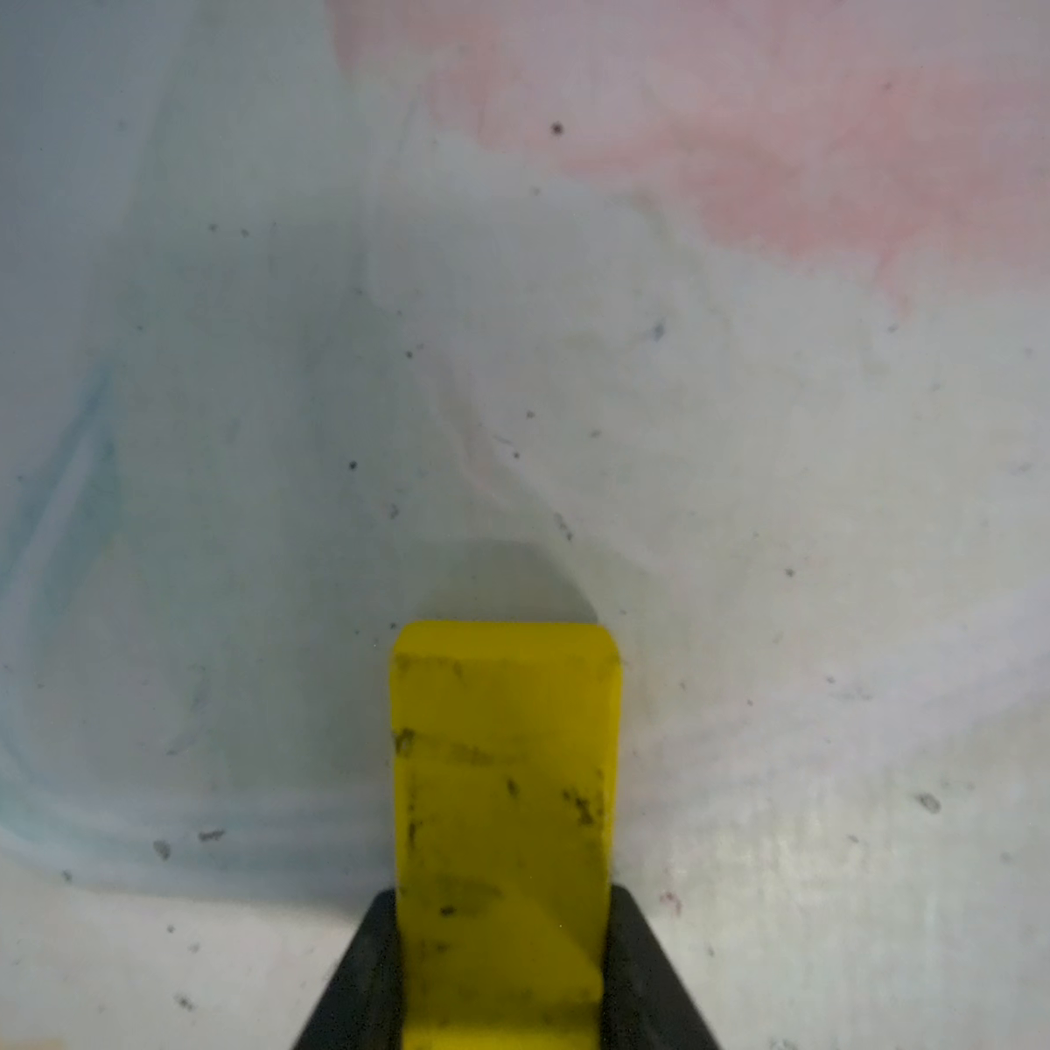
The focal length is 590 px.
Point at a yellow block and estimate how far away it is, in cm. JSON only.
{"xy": [505, 694], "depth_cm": 7.4}
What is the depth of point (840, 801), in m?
0.09
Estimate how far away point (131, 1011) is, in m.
0.10
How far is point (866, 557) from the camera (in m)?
0.08
